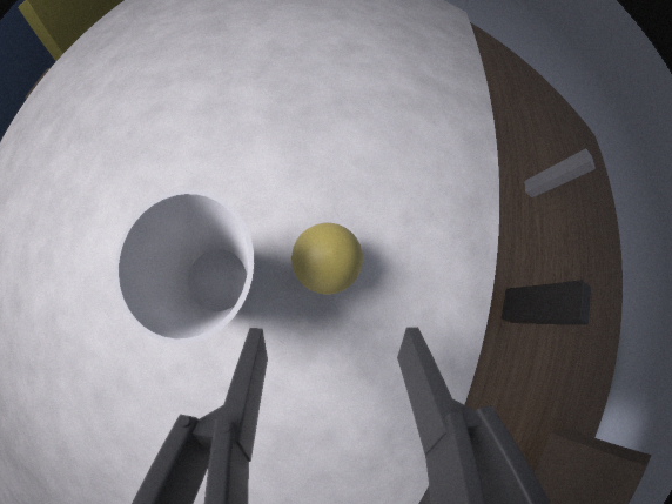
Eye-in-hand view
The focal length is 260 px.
(1) left or right of the gripper, the spot at pixel (172, 257)?
Solution: left
(2) Left of the end effector or right of it, where's the spot at pixel (389, 363)?
Solution: right
(3) Do you need to move left to be aligned with the spot at pixel (74, 220)?
Solution: yes
(4) How far are the tips of the gripper jaws from the ball?
Solution: 2.7 inches
(5) Suppose you drive the end effector forward by 4 inches. Would you still come up short of the spot at pixel (172, 257)?
Solution: no
(6) what's the forward distance to the spot at pixel (74, 220) from the fingertips along the approach axis
Solution: 4.6 inches
(7) Moving forward 6 inches along where it's aimed, does the hand stay short of the spot at pixel (389, 363)?
Solution: no
